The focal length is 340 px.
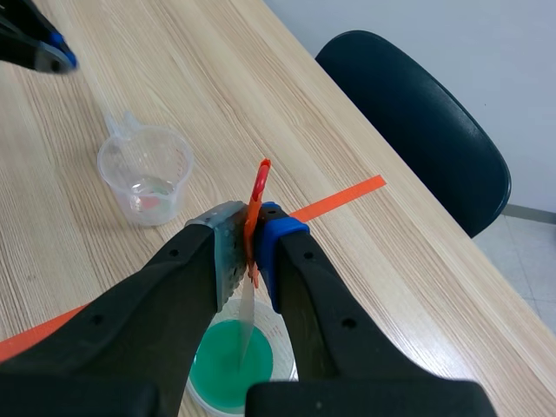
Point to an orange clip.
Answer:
[259, 187]

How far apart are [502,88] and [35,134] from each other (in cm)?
116.1

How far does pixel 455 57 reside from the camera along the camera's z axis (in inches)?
36.76

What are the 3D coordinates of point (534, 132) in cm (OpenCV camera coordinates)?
(85.5, -25.2, 114.0)

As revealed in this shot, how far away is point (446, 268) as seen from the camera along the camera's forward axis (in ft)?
1.54

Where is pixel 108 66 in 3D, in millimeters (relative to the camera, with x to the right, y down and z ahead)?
(-269, -216, 516)

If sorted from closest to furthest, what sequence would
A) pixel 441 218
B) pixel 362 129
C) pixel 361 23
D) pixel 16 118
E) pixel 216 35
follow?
pixel 16 118 → pixel 441 218 → pixel 362 129 → pixel 216 35 → pixel 361 23

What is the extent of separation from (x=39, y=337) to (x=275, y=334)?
9.01 inches

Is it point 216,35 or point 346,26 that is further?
point 346,26

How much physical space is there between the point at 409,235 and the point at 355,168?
0.13 meters

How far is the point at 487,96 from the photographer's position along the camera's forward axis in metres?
1.03

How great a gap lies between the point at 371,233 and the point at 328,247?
7.0 centimetres

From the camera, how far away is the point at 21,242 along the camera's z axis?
1.177ft

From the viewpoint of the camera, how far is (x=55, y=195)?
39.3 centimetres

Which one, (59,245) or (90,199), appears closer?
(59,245)

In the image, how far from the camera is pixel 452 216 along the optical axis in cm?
54.0

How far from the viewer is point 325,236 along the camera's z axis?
0.45m

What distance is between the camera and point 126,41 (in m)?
0.55
